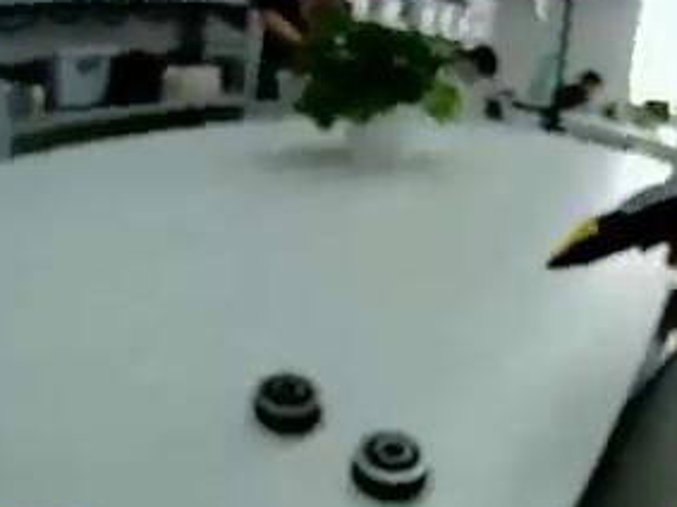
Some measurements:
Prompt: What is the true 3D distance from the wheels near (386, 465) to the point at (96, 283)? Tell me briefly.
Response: Close to 0.332 metres.

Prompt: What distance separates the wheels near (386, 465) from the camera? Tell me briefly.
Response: Close to 0.273 metres.

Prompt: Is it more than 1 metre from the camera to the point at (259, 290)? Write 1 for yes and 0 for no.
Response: 0

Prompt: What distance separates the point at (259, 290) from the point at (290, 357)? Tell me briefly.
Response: They're about 0.124 metres apart.

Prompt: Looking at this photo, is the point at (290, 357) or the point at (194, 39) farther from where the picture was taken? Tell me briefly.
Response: The point at (194, 39) is further away.

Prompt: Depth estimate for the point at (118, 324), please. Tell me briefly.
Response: 0.397 metres from the camera.

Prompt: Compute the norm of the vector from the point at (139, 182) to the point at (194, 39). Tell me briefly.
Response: They're about 2.300 metres apart.

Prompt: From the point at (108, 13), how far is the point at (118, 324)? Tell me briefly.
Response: Somewhere around 2.624 metres.

